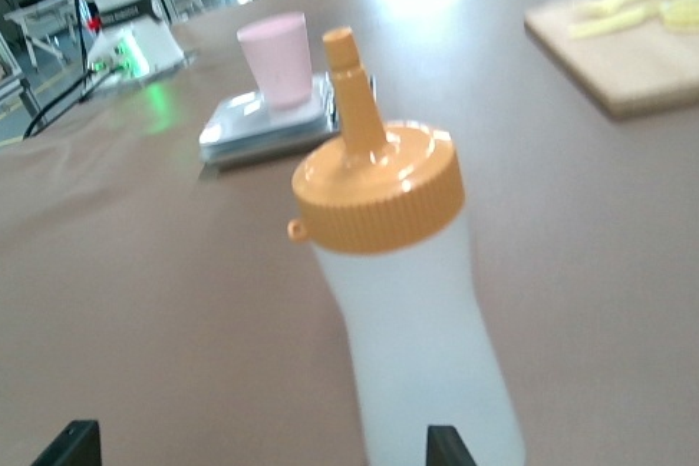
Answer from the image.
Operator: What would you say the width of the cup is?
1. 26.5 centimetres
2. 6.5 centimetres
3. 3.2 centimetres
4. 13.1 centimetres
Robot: 2
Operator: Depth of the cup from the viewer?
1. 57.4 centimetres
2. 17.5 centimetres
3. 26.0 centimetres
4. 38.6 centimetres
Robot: 1
